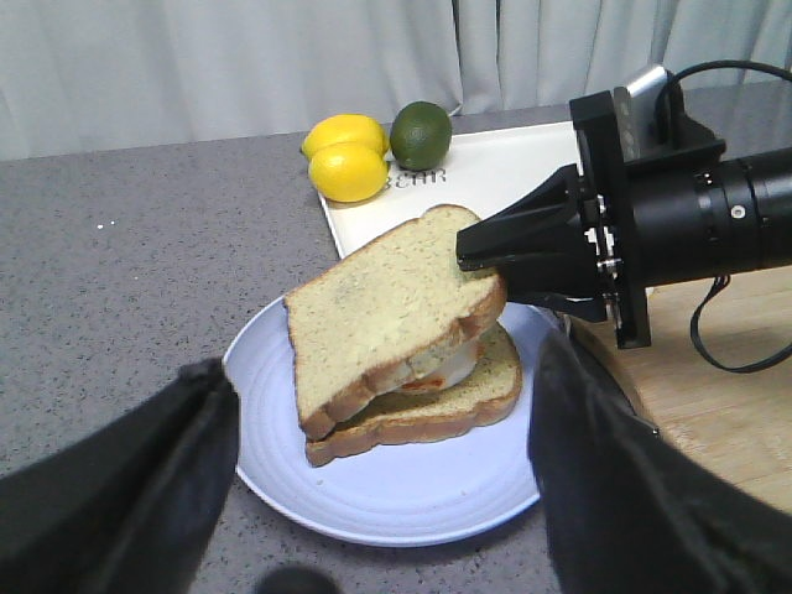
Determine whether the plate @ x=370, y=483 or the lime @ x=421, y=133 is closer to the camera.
the plate
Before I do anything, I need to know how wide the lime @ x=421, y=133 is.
roughly 0.064 m
